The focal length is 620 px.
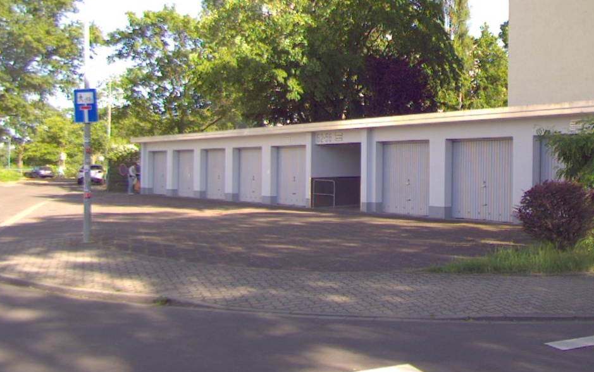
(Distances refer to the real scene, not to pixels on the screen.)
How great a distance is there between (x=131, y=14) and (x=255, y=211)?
40.1m

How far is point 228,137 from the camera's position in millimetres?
26885

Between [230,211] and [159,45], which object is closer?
[230,211]

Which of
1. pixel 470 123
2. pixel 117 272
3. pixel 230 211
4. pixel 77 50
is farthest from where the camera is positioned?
pixel 77 50

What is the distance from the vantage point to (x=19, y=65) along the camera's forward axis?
6390 centimetres

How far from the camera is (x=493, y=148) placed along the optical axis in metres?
15.7

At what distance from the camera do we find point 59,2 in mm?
64253

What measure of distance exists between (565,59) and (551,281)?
47.7 feet

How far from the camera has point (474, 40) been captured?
51.7 meters

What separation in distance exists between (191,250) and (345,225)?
15.9 ft

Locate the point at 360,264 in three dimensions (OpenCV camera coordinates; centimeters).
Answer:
(93, 109, 905)

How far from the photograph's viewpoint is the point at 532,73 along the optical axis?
2107 centimetres

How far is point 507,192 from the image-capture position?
15.4 metres

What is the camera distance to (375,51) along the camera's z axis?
32.8 meters

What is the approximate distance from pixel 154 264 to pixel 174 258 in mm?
496

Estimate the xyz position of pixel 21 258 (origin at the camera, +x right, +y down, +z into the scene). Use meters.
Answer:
(-3.95, 1.01, 10.25)

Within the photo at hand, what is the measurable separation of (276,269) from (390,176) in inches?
420

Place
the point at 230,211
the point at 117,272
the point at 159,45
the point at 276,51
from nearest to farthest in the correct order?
the point at 117,272
the point at 230,211
the point at 276,51
the point at 159,45

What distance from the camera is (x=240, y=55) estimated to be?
27867mm

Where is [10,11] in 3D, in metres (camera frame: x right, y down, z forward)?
(-23.09, -13.89, 56.88)

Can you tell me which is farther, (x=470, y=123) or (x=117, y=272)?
(x=470, y=123)

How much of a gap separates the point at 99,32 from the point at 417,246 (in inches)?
2320

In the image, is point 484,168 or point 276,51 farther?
point 276,51
